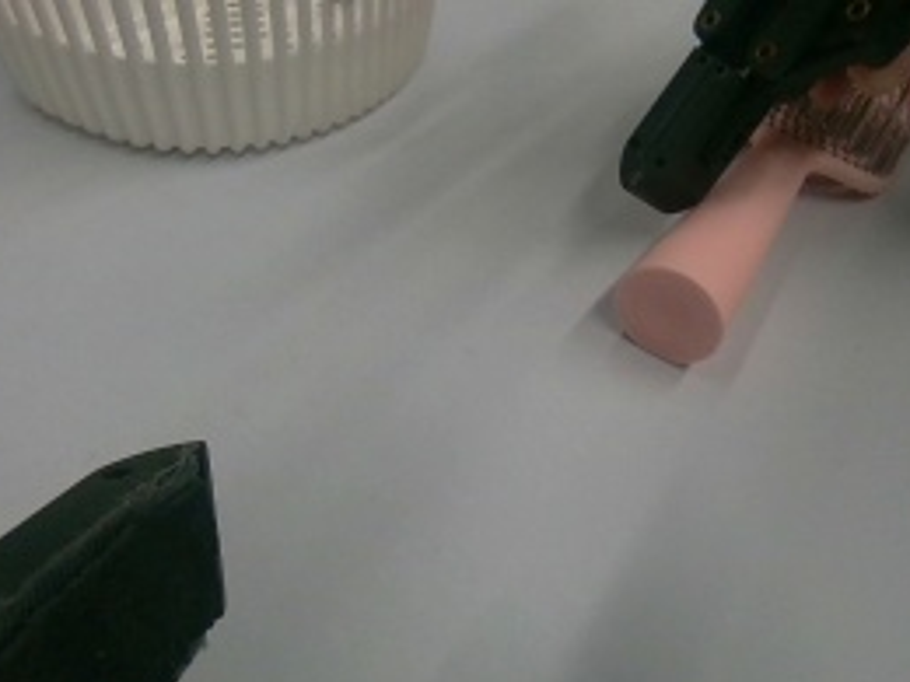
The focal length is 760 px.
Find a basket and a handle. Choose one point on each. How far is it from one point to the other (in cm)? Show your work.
Basket: pixel (173, 75), depth ≈ 20.8 cm
Handle: pixel (684, 288), depth ≈ 19.5 cm
Gap across the image ≈ 15.1 cm
Depth gap = 20.8 − 19.5 = 1.3 cm
Straight-line distance = √(gap across the image² + depth gap²) = √(15.1² + 1.3²) = 15.2 cm
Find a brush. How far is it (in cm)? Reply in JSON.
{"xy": [824, 145], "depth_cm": 25.1}
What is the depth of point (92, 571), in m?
0.067
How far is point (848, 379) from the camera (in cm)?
22.0
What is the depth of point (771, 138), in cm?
25.3
